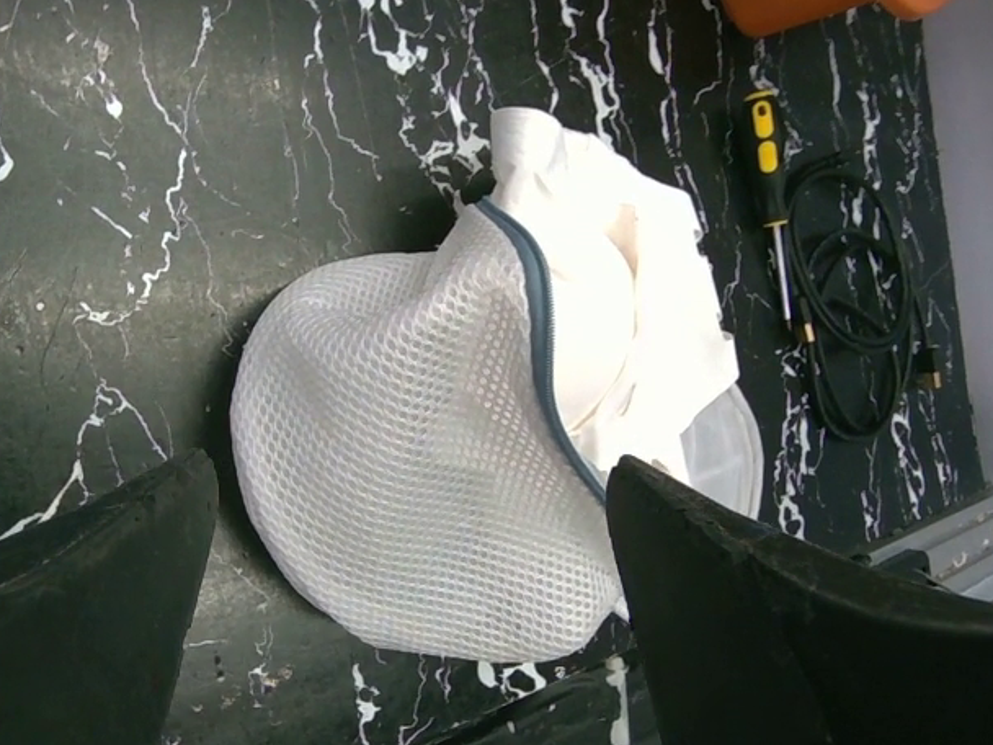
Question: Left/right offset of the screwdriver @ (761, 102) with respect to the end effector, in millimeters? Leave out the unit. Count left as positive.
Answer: -217

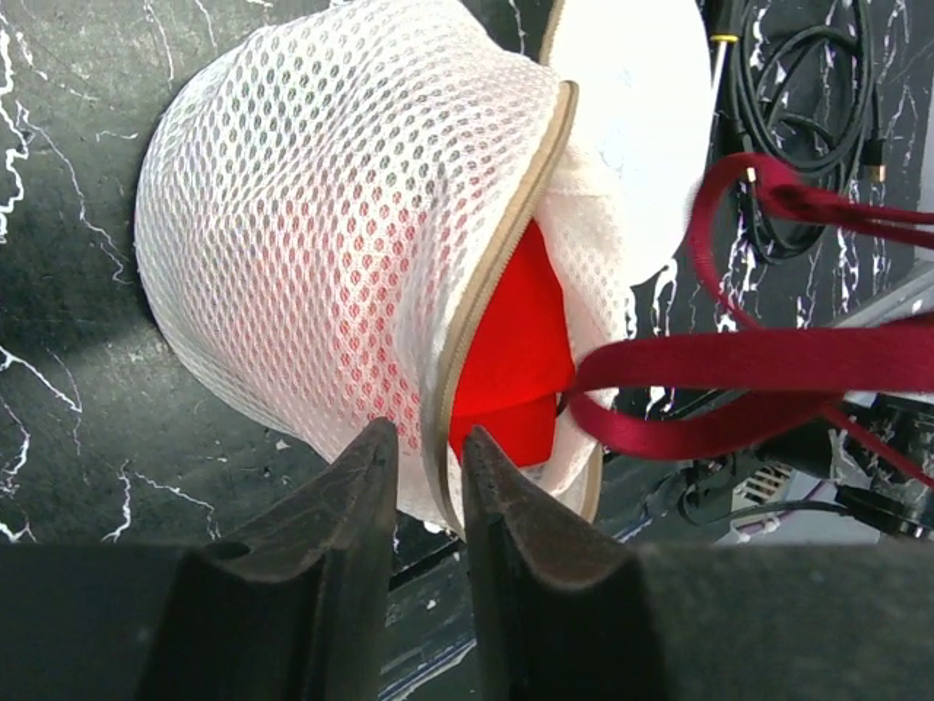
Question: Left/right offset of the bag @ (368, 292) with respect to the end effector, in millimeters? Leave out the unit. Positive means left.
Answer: +14

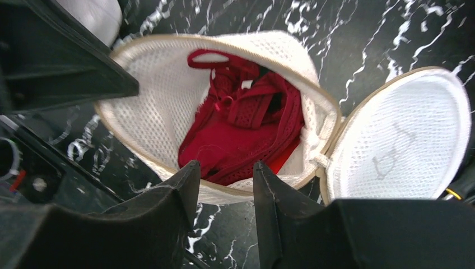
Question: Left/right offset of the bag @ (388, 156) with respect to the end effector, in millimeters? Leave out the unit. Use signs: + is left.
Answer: -162

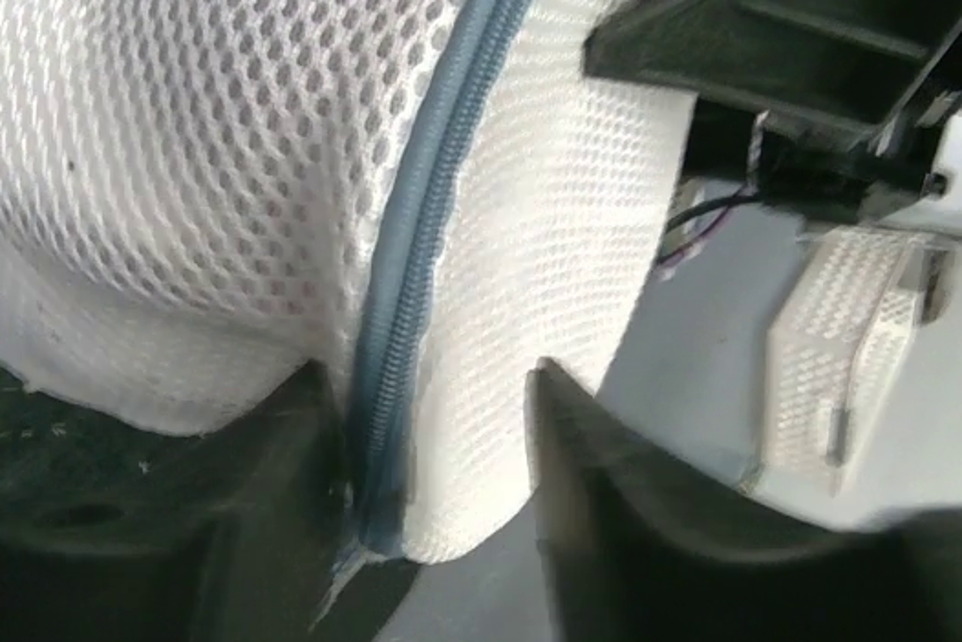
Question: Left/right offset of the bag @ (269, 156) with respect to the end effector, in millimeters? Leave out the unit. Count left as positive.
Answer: +26

